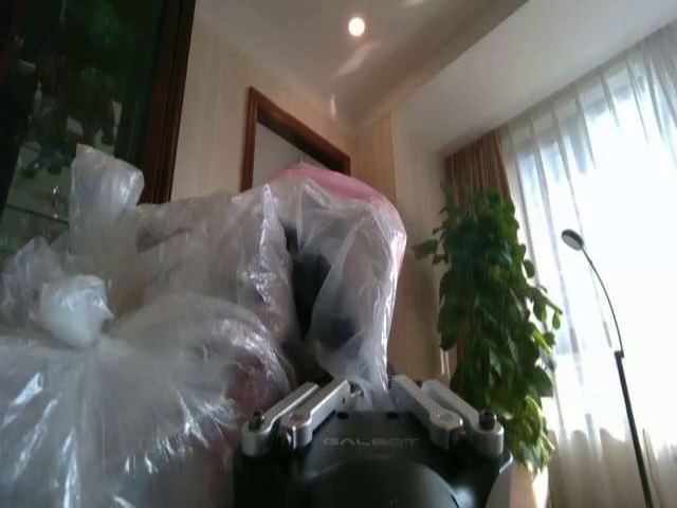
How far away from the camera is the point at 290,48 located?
2.318 metres

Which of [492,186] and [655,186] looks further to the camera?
[492,186]

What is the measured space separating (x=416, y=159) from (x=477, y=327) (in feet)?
4.064

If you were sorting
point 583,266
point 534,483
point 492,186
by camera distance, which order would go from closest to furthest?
1. point 534,483
2. point 583,266
3. point 492,186

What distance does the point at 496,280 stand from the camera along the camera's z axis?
6.725 feet

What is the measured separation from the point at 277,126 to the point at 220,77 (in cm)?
46.6

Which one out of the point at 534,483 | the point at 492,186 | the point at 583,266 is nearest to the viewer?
the point at 534,483

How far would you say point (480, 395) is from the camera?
1936 mm

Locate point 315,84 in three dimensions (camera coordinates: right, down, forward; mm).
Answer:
(-197, -1008, 2599)

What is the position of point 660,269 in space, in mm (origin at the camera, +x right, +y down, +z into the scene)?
(1989, 36, 2125)

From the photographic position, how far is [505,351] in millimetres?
1928

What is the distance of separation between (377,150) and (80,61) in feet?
6.185

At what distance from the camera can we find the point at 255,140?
225.2 cm

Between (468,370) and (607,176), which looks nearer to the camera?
(468,370)

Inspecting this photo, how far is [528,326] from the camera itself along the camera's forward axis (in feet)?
6.595

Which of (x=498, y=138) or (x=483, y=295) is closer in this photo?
(x=483, y=295)

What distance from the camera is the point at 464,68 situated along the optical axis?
2385mm

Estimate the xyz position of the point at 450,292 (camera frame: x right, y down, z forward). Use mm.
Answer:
(715, 154, 2266)

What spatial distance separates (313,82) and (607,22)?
1.982 meters

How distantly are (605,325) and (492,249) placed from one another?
3.012ft

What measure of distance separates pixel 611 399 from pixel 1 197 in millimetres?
3155

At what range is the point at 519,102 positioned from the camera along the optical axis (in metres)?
2.751

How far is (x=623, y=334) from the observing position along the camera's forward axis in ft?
7.172
